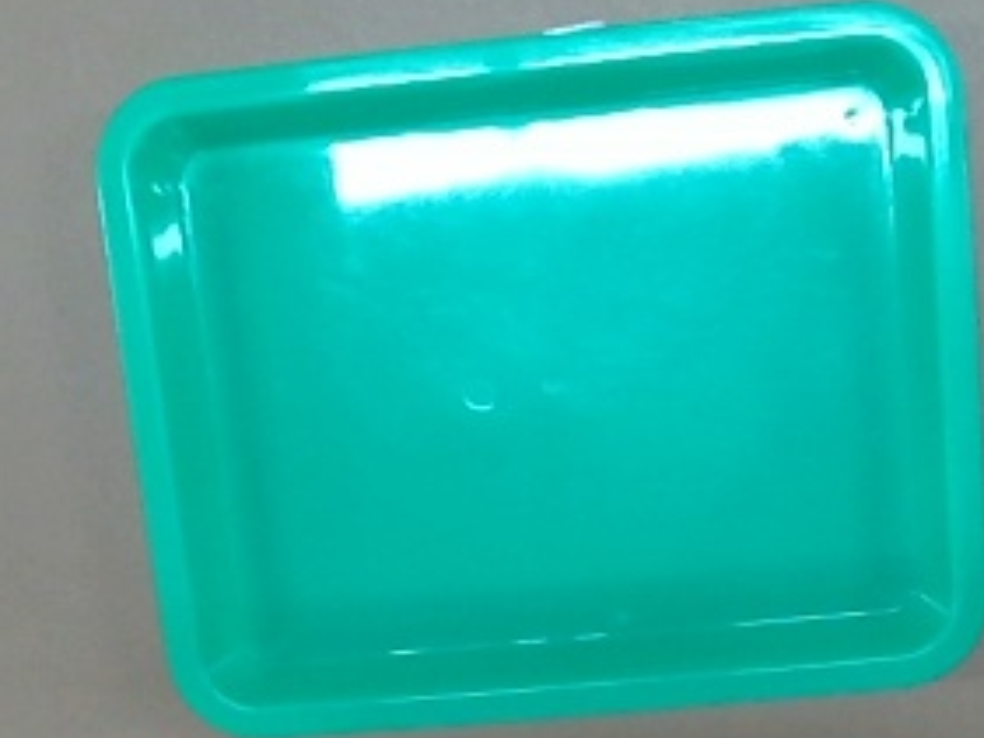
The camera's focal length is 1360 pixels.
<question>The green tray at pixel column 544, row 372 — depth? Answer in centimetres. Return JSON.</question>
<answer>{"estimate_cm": 55.8}</answer>
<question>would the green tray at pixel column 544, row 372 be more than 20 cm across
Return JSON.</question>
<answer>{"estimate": true}</answer>
